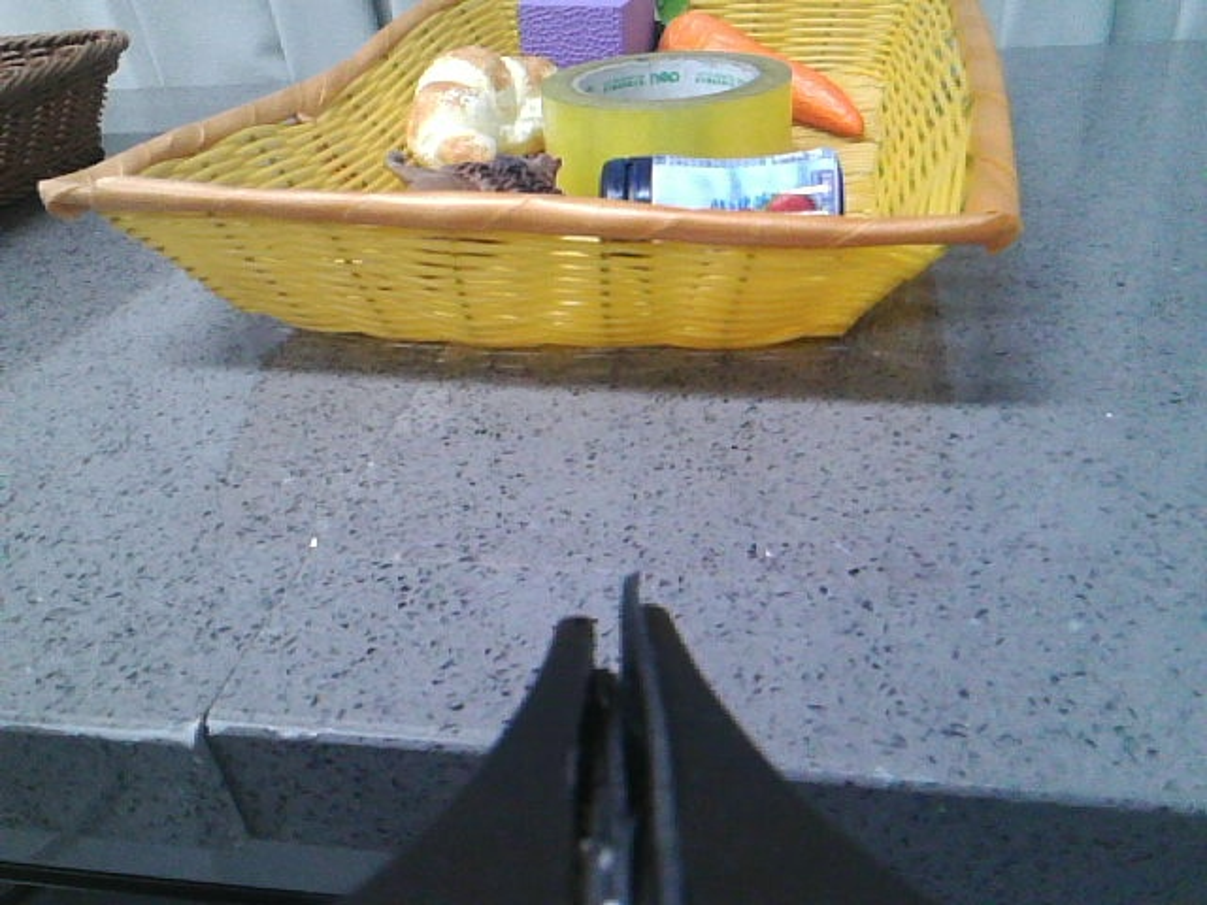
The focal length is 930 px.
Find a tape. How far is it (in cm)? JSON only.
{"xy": [693, 104], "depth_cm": 36.6}
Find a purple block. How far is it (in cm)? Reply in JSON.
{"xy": [572, 32], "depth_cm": 49.4}
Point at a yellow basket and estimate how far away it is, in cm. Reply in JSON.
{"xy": [274, 198], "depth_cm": 27.2}
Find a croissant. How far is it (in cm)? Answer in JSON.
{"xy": [476, 112], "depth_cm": 44.3}
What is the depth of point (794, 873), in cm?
6.3
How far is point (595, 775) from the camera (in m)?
0.086
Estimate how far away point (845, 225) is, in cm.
24.1
